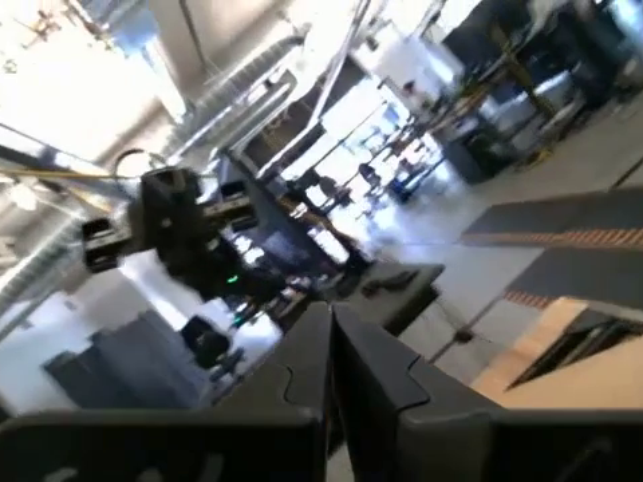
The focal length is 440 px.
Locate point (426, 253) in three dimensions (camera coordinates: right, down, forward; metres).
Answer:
(0.957, 0.118, 4.059)

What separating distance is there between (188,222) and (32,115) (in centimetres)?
308.1

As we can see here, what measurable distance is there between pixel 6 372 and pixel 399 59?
5267 millimetres

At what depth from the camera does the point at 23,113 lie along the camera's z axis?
269.3 centimetres

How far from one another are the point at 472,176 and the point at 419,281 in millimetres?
3919

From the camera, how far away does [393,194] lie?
5.018 metres

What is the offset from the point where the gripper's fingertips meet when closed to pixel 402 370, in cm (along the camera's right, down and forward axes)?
(1.0, 0.1, -3.9)

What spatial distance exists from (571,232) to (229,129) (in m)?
3.302

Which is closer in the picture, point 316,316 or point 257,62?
point 316,316

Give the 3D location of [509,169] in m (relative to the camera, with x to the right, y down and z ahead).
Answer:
(1.804, -0.691, 4.297)

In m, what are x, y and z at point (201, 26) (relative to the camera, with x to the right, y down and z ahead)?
(-1.015, -1.813, 3.578)

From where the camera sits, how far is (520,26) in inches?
156.47

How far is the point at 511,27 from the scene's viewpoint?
13.154ft

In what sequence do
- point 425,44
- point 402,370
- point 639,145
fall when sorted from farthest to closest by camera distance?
1. point 425,44
2. point 639,145
3. point 402,370

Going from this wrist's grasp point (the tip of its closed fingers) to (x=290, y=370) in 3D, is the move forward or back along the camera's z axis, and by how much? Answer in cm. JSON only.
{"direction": "back", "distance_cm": 4.0}

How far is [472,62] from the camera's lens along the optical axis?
4280mm

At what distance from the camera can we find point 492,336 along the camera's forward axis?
7.733ft

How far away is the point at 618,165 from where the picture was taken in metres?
2.885

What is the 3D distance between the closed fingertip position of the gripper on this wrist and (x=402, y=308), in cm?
90.0

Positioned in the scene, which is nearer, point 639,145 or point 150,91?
point 639,145

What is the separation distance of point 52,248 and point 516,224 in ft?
12.898

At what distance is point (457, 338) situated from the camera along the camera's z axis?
2405 mm

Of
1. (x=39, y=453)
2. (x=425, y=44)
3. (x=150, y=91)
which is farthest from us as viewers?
(x=425, y=44)

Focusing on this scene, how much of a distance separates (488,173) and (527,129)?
20.98 inches

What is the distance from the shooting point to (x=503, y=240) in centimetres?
320.2

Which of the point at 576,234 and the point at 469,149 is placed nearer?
the point at 576,234

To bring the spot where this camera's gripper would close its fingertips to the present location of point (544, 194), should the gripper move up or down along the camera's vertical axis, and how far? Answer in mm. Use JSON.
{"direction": "up", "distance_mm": 362}
